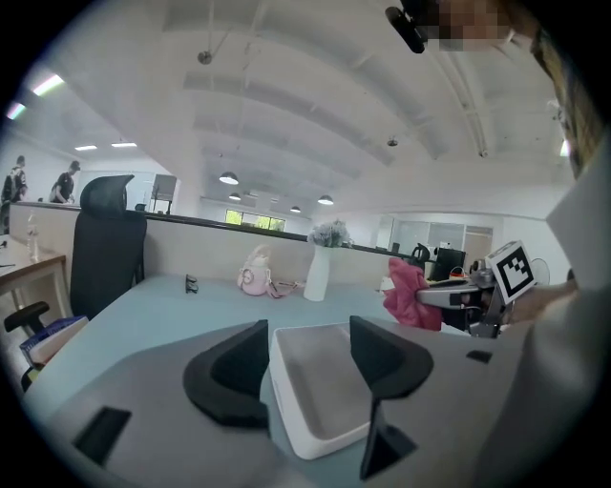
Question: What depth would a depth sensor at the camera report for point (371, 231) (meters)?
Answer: 4.48

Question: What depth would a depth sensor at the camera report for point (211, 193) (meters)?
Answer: 4.75

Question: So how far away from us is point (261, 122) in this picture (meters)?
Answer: 2.75

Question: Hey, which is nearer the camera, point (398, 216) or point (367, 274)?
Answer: point (367, 274)

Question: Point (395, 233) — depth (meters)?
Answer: 4.58

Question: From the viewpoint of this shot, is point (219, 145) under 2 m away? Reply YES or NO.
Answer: NO

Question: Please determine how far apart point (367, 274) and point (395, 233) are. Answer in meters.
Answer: 4.50

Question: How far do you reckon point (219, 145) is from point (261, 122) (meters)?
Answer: 1.60

